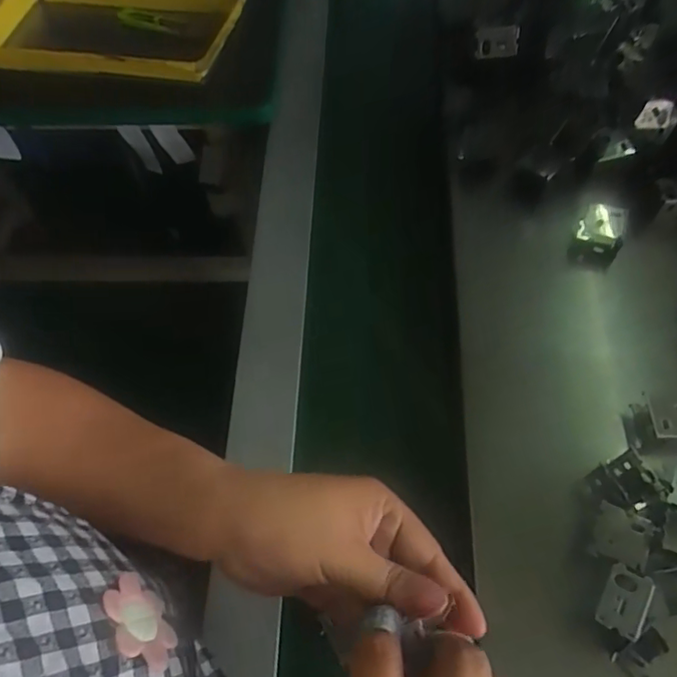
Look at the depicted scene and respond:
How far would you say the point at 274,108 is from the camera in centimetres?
50.9

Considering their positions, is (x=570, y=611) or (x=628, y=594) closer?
(x=628, y=594)

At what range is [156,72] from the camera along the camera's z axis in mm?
508

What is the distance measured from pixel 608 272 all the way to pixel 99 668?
393 mm

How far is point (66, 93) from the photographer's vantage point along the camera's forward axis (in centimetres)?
55.0

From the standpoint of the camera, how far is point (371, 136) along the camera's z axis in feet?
2.158

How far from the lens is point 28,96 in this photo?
55.9 cm

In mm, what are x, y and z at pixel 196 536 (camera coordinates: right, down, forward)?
(-68, 95, 271)

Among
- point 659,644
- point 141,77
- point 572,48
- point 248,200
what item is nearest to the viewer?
point 659,644

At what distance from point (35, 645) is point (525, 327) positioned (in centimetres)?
34.0

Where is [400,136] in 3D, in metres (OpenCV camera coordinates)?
(0.072, -0.234, 0.651)

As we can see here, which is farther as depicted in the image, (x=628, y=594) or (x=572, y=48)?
(x=572, y=48)

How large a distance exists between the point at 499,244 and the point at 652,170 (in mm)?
124

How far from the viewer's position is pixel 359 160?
672 mm

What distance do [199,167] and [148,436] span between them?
1.325 ft

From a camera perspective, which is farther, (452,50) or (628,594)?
(452,50)

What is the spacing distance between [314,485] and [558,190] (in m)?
0.308

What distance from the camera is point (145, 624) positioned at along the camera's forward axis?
9.20 inches

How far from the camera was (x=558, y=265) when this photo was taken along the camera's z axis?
0.420 meters

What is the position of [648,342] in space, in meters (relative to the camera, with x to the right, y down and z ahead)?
(0.218, 0.002, 0.395)

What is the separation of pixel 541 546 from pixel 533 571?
1.6 centimetres

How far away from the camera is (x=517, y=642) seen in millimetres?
332

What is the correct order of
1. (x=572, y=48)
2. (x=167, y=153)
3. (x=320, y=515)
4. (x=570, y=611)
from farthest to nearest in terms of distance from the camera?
(x=167, y=153), (x=572, y=48), (x=570, y=611), (x=320, y=515)
